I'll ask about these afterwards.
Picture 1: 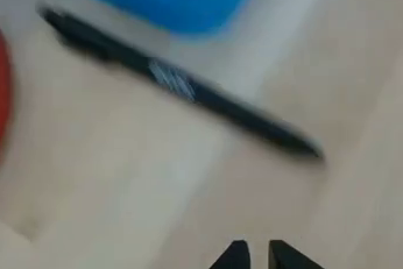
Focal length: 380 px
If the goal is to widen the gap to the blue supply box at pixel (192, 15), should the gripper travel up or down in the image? down
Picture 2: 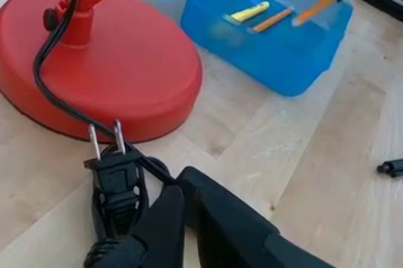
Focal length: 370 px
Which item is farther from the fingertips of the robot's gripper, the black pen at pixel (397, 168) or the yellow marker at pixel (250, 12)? yellow marker
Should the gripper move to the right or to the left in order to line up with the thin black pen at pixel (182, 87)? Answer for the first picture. left
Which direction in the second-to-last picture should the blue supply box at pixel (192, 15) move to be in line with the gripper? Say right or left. right
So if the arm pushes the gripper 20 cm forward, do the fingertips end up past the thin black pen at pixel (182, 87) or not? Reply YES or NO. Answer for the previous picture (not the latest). YES.
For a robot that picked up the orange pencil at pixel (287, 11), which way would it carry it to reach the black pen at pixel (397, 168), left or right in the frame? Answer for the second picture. right
